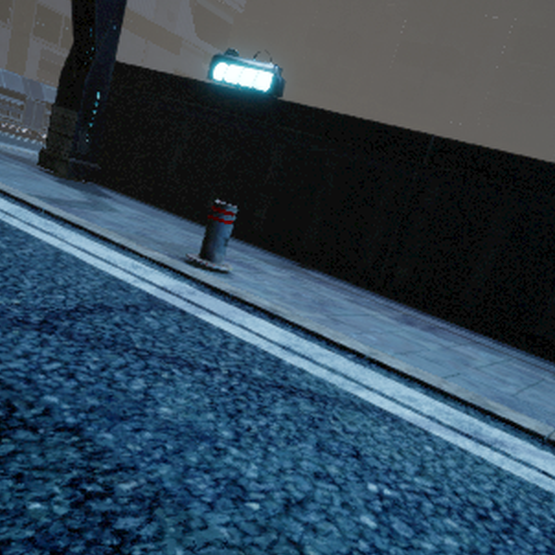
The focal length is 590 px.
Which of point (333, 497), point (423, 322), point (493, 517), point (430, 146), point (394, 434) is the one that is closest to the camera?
point (333, 497)

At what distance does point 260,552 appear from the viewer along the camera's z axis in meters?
1.46

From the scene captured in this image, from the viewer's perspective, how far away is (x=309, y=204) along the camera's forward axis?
8157 mm

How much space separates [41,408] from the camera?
1.93 metres

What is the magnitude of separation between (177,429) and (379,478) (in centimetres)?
77

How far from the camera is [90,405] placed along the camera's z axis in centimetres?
206

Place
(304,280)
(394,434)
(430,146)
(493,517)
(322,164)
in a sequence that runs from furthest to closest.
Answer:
(322,164)
(430,146)
(304,280)
(394,434)
(493,517)

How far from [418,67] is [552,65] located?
13797 millimetres

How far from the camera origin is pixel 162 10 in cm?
6408

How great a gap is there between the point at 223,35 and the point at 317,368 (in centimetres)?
7399

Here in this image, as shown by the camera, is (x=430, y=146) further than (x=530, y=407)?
Yes

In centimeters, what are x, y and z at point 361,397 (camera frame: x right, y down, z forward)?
(45, 65, 303)

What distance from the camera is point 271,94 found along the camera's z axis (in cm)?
893

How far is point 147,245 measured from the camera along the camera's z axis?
19.2 feet

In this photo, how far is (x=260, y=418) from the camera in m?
2.37

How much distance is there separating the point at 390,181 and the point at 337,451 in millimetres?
5676

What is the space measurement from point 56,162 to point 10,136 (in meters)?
7.59

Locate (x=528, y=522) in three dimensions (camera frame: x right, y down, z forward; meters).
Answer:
(0.96, 0.94, 2.08)

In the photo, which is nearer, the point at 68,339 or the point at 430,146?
the point at 68,339

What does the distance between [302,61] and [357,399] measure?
74.1 metres

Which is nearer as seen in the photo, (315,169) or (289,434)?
(289,434)

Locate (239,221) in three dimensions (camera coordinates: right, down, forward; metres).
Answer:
(-0.53, -0.74, 8.83)

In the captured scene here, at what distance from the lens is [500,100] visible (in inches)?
2393
